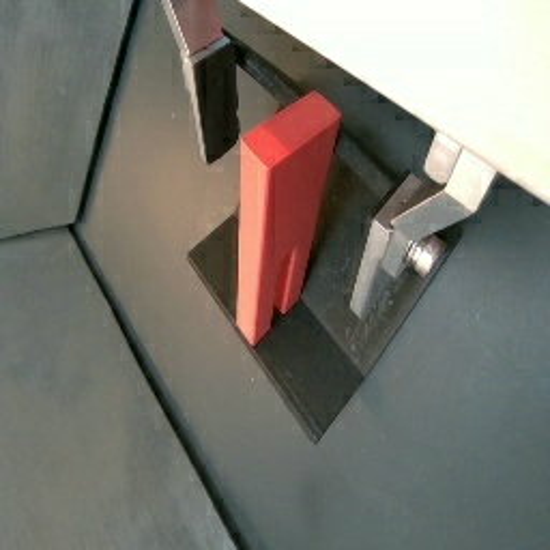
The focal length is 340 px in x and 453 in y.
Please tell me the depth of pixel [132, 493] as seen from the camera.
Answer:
26.8 cm
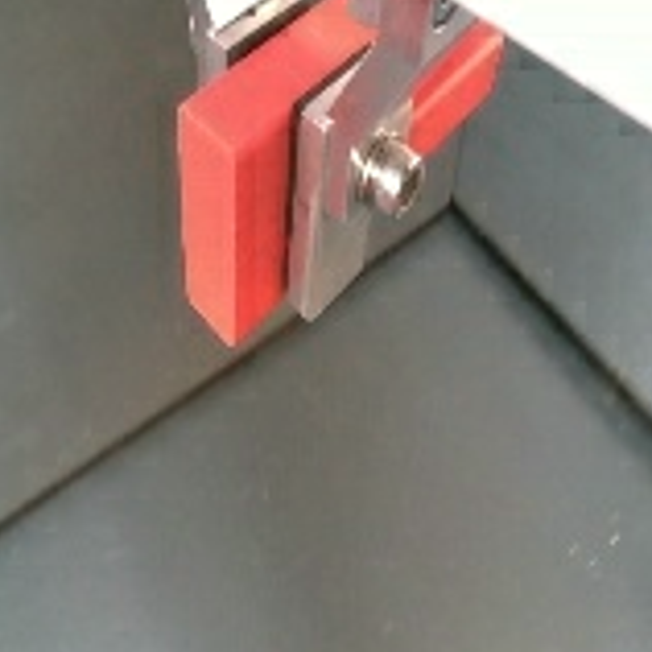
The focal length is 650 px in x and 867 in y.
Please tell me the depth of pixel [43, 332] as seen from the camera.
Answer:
22.7 cm
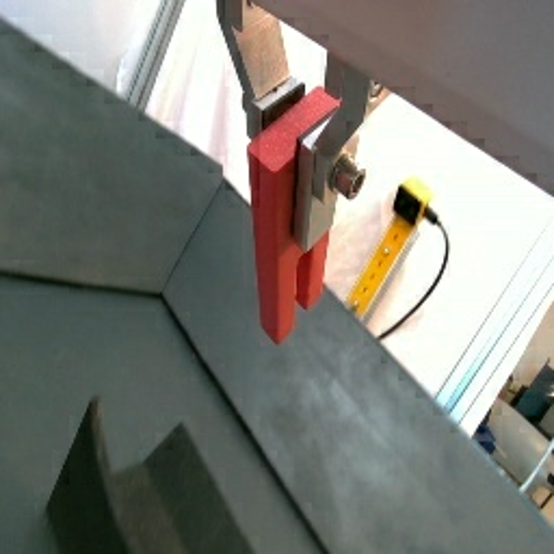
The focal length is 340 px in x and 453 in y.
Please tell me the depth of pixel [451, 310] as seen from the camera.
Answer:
52.2 cm
